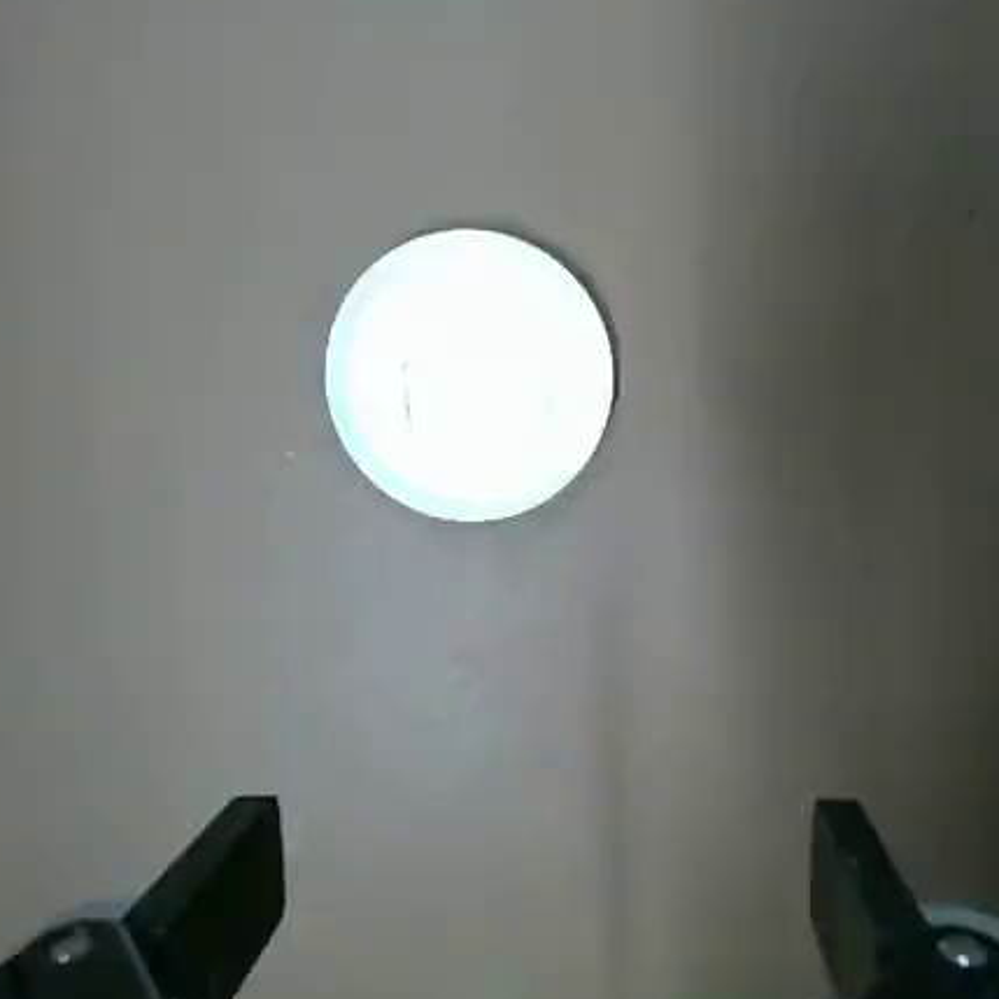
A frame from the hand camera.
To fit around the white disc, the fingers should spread 186 millimeters.
